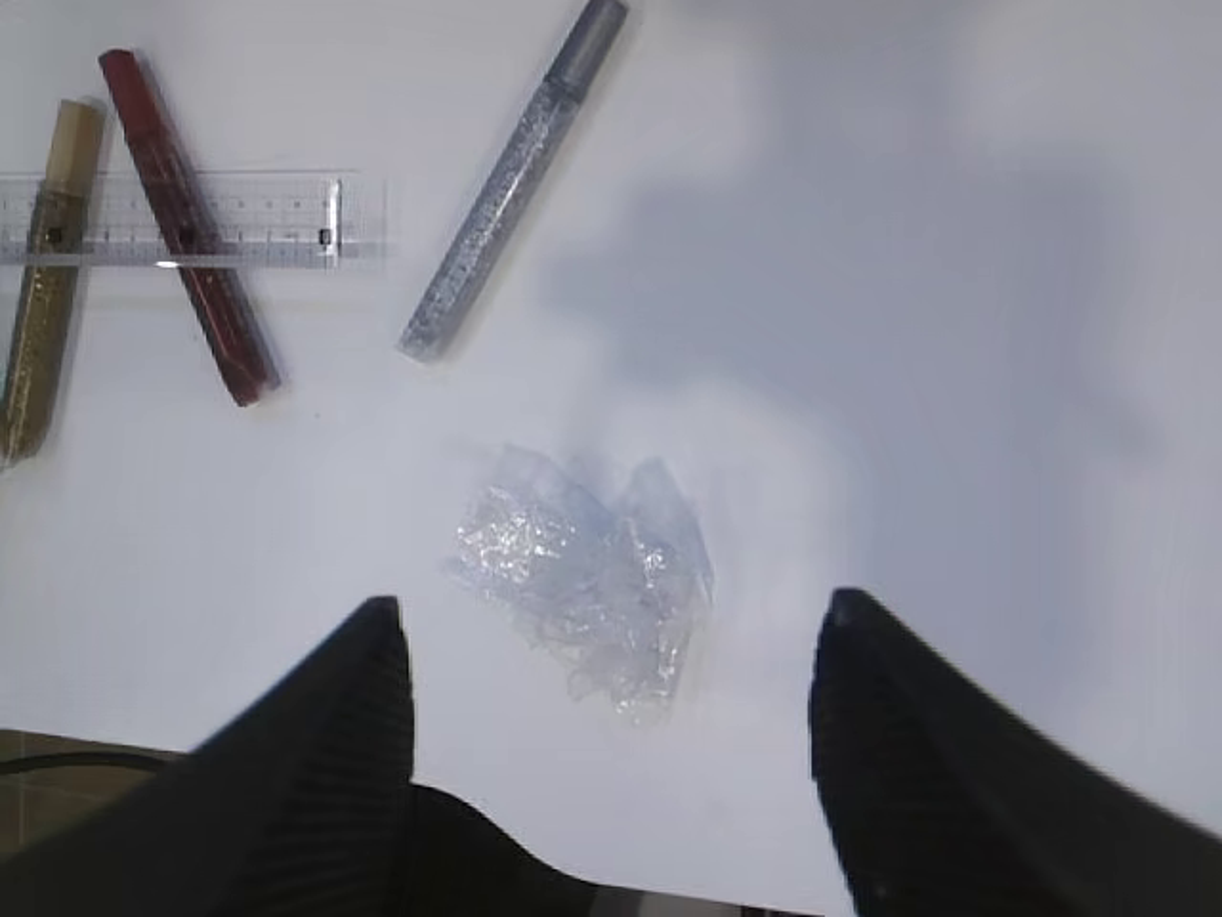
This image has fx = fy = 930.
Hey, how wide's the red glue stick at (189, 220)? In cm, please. approx. 1.7 centimeters
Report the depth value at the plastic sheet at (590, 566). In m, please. approx. 0.304 meters
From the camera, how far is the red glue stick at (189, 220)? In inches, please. approx. 12.6 inches
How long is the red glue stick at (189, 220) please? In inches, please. approx. 5.0 inches
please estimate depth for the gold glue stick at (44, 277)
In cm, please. approx. 32.6 centimeters
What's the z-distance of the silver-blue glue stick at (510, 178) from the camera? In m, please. approx. 0.297 meters
